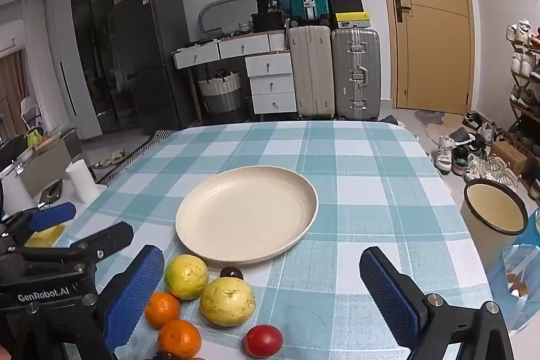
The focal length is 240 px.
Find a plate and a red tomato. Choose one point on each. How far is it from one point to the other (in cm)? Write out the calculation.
Plate: at (245, 215), depth ≈ 33.2 cm
Red tomato: at (262, 341), depth ≈ 16.1 cm
Gap across the image ≈ 8.6 cm
Depth gap = 33.2 − 16.1 = 17.1 cm
Total distance = √(gap across the image² + depth gap²) = √(8.6² + 17.1²) = 19.1 cm
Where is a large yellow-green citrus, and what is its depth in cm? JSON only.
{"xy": [187, 271], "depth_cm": 21.2}
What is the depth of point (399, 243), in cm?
24.8
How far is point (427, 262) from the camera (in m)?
0.21
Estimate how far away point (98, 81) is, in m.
2.07
